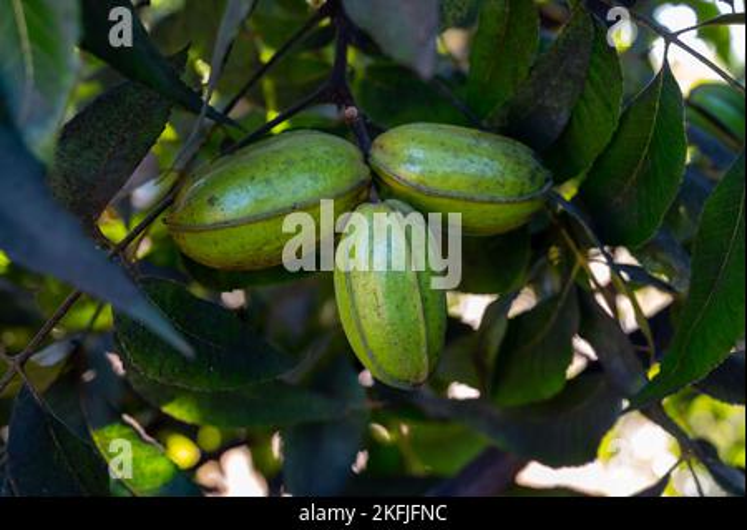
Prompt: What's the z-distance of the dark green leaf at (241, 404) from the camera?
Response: ~52.0 centimeters

